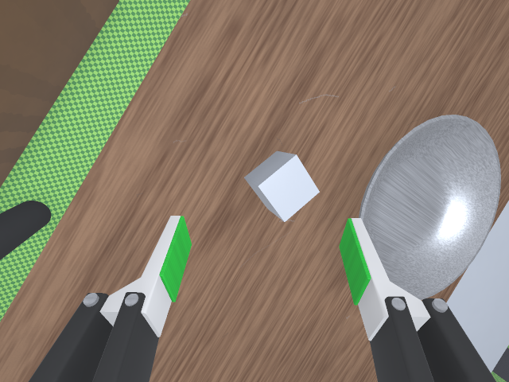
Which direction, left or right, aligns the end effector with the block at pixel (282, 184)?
right
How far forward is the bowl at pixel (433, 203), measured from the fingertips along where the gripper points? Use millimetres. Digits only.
101
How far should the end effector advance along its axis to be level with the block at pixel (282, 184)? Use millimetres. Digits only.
37
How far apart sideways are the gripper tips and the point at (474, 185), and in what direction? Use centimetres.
right by 20.6
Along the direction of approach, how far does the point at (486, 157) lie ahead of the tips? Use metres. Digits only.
0.112
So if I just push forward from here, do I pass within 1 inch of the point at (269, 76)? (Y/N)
N
